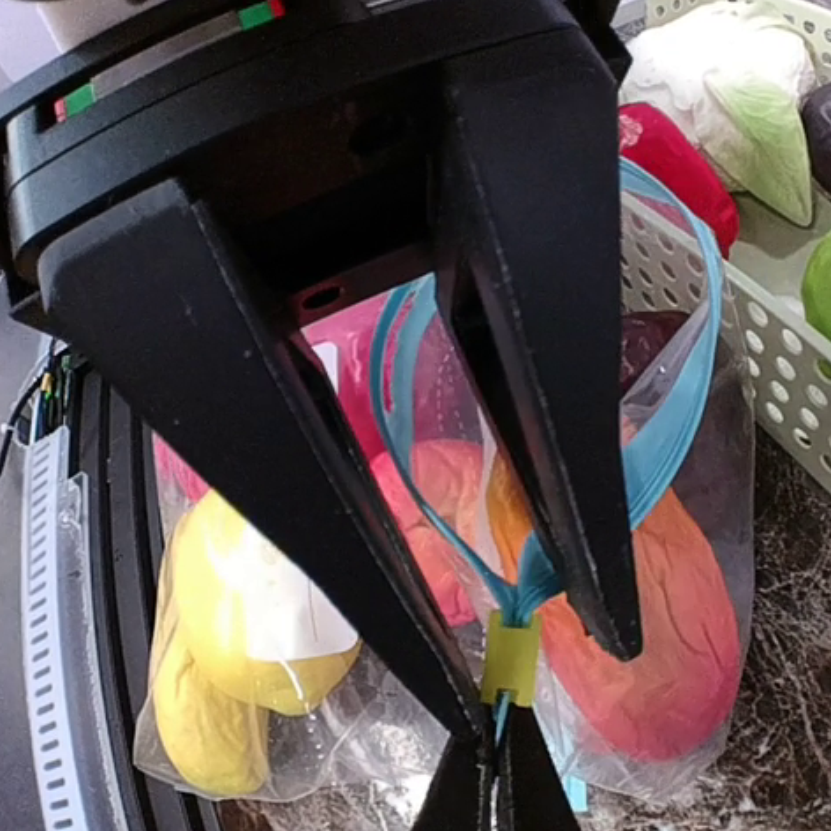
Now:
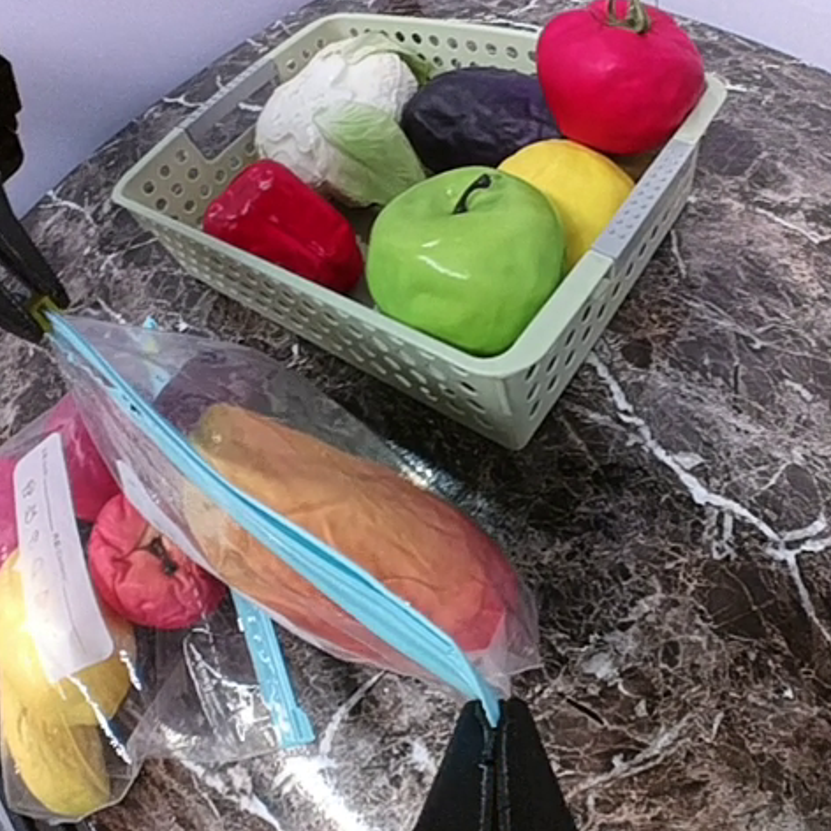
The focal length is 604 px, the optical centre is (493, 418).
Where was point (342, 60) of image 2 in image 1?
[738, 23]
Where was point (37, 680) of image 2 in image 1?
[232, 646]
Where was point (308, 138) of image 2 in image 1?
[687, 96]
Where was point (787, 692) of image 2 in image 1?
out of view
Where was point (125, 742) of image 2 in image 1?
[319, 746]
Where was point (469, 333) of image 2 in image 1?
out of view
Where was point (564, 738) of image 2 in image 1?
out of view
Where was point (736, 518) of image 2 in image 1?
out of view
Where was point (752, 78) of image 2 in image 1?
out of view
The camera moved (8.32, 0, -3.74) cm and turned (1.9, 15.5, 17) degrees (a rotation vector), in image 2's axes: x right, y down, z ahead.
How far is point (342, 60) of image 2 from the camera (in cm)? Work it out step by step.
Same point in image 1: (738, 23)
Lens distortion: too large to triangulate
Depth by eye ≈ 31.4 cm
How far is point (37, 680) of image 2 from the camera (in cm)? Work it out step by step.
Same point in image 1: (232, 646)
Lens distortion: too large to triangulate
Depth by eye ≈ 17.5 cm
